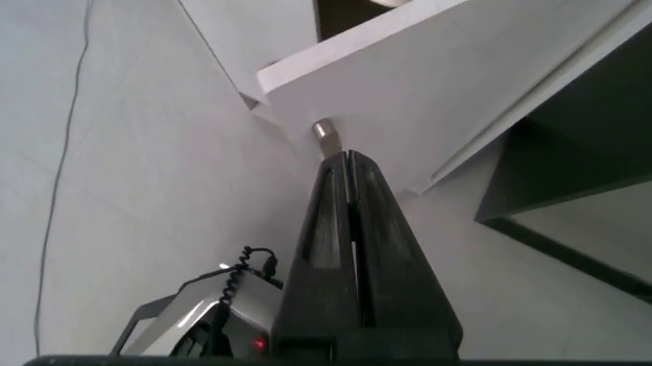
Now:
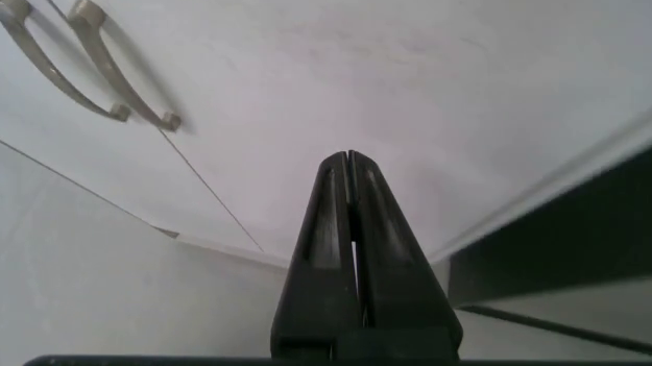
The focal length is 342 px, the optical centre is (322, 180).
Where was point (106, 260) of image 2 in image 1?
[193, 116]
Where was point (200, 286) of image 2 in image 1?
[266, 154]
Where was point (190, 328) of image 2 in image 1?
[252, 186]
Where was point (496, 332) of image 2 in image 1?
[510, 252]
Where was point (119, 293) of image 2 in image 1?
[200, 145]
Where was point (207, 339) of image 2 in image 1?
[264, 197]
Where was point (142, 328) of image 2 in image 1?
[215, 177]
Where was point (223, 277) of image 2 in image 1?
[287, 151]
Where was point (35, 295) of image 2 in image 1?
[136, 132]
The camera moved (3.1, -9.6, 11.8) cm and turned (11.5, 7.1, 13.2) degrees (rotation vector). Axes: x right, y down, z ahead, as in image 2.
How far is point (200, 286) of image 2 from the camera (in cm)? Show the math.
Same point in image 1: (266, 154)
Lens distortion: small
Corrected for the turn = (266, 154) rotated by (-11.5, -7.1, -13.2) degrees = (224, 242)
Disparity in y = 242 - 286 = -44 px
Pixels from centre = 242 - 180 = 62 px
Depth = (focal length * move down - pixels from centre * move ahead) / disparity = (342 * (-9.6) - 62 * 11.8) / (-44) = (-3283.2 - 731.6) / (-44) = -4014.8 / (-44) = 91.2 cm
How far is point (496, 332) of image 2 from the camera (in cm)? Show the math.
Same point in image 1: (510, 252)
Lens distortion: small
Corrected for the turn = (510, 252) rotated by (-11.5, -7.1, -13.2) degrees = (485, 279)
Disparity in y = 279 - 332 = -53 px
Pixels from centre = 279 - 180 = 99 px
Depth = (focal length * move down - pixels from centre * move ahead) / disparity = (342 * (-9.6) - 99 * 11.8) / (-53) = (-3283.2 - 1168.2) / (-53) = -4451.4 / (-53) = 84.0 cm
